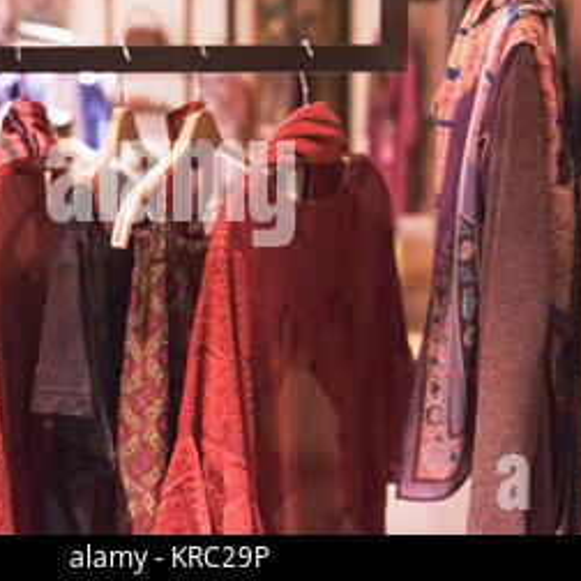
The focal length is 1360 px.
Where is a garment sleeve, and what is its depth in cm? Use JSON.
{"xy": [515, 310], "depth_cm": 201.9}
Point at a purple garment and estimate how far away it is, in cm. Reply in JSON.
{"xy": [443, 275], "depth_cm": 215.1}
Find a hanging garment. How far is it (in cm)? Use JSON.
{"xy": [469, 243], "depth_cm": 208.0}
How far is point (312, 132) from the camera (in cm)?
219.9
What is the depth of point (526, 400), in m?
2.019
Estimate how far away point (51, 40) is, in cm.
226.5
